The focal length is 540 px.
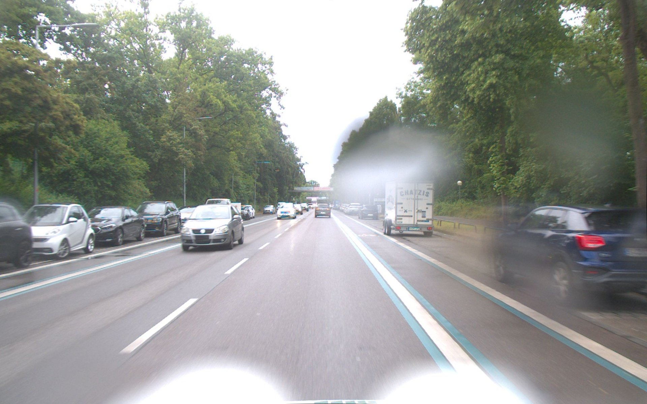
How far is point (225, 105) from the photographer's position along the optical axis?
52.9 meters

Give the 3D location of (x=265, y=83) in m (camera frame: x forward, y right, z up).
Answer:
(52.90, -6.22, 10.66)

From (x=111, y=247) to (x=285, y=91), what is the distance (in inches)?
1395

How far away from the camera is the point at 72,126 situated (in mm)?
20464

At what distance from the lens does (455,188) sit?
2532 inches

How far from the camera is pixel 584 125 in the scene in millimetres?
29445

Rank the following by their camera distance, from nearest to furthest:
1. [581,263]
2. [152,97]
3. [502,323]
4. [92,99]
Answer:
[502,323], [581,263], [92,99], [152,97]

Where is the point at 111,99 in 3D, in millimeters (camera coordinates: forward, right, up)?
(37071, -14829, 6476)

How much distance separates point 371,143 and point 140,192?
2712 centimetres

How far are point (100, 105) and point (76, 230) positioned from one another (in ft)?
55.7

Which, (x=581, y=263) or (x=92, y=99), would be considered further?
(x=92, y=99)

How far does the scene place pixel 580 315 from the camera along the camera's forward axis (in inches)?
297

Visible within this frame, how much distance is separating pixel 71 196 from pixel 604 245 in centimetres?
2564

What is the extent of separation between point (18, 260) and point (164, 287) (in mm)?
5723

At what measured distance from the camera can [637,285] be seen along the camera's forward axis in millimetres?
7669

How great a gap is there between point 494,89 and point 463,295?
12.3 meters

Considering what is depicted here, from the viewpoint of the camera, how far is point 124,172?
28.2m

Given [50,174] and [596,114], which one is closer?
[50,174]

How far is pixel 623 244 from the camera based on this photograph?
7742 millimetres

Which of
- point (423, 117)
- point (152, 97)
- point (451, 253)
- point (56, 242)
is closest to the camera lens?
point (56, 242)

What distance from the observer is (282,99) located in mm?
53156

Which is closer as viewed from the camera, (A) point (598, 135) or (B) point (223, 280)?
(B) point (223, 280)

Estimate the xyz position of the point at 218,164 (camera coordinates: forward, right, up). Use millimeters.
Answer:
(59643, -12102, 3552)
